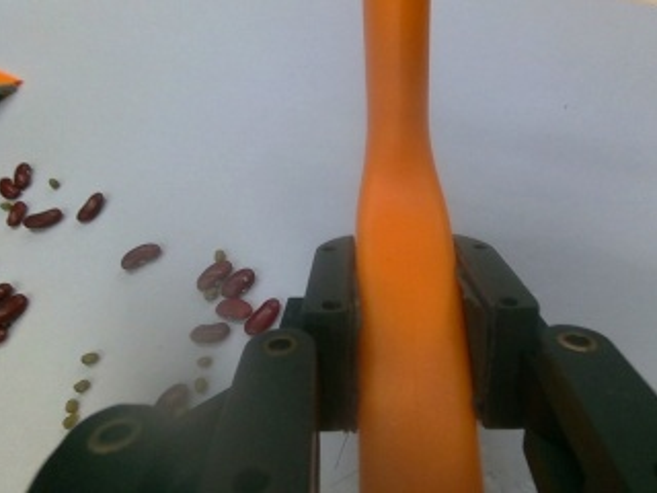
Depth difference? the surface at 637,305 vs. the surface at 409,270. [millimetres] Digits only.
70
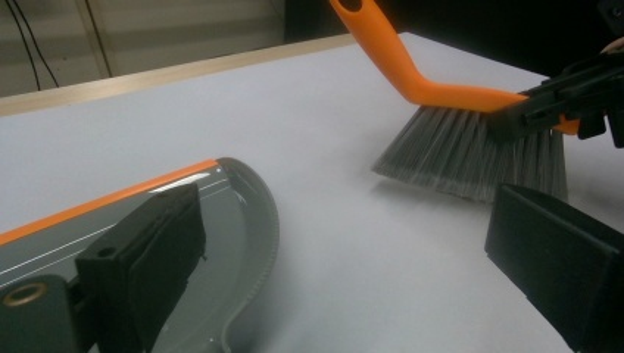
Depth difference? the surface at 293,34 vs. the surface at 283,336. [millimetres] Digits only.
1370
